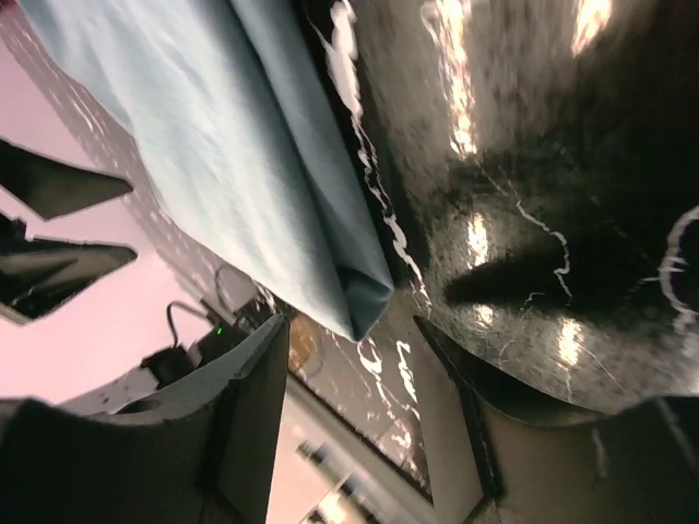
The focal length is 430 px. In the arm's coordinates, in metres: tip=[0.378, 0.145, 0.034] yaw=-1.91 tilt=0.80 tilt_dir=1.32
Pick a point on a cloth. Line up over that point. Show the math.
Cloth: pixel (210, 81)
Going straight down, the gripper lands at: (390, 287)
Error right in the image ~ -0.065 m
Error up in the image ~ 0.061 m
Image right, in the arm's axes = (cos(yaw), sin(yaw)) = (cos(-1.91), sin(-1.91)) = (-0.333, -0.943)
Image up, in the arm's axes = (-sin(yaw), cos(yaw)) = (0.943, -0.333)
Move = error right * image right + error up * image up = -0.065 * (-0.333, -0.943) + 0.061 * (0.943, -0.333) = (0.079, 0.041) m
Target = tip + move = (0.378, 0.145) + (0.079, 0.041) = (0.457, 0.186) m
Length of the move = sqrt(0.079**2 + 0.041**2) = 0.089 m
Lined up to begin with (within 0.02 m)? 0.089 >= 0.02, so no
